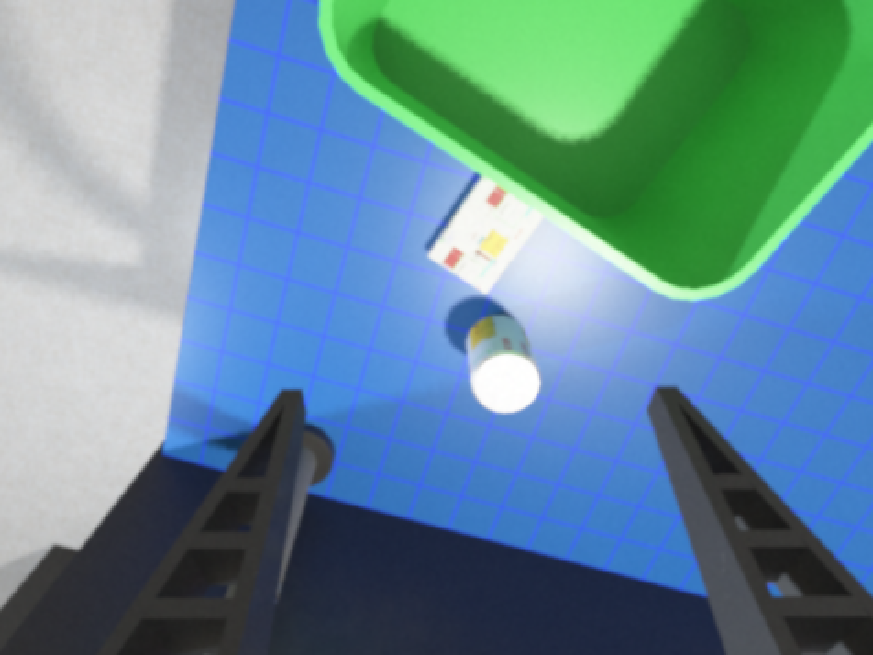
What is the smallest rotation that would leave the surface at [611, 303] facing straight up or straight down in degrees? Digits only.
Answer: 0
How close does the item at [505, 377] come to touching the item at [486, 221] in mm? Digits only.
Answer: 35
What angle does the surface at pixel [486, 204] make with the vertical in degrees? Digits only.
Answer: 90
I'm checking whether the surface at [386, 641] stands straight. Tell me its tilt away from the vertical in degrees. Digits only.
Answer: 0
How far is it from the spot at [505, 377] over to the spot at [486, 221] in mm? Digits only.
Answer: 172
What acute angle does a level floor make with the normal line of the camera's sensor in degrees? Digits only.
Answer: 67
